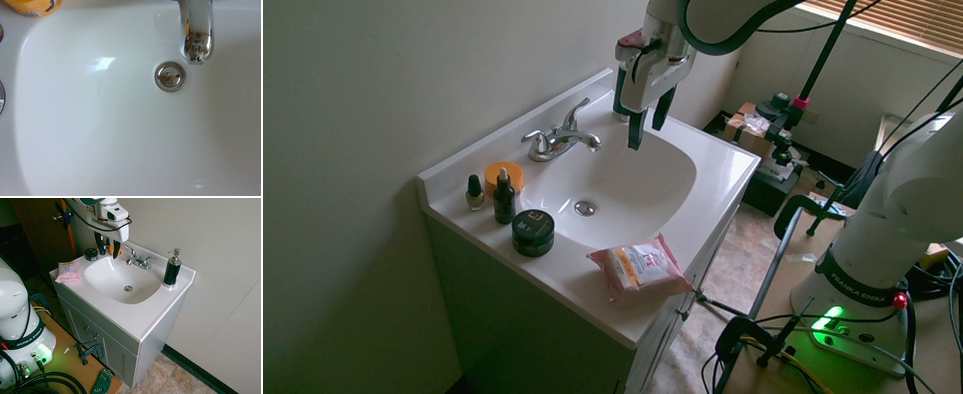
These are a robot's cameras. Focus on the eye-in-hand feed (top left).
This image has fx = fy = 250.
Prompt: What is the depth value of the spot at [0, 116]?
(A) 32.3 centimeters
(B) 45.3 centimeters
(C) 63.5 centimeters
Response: A

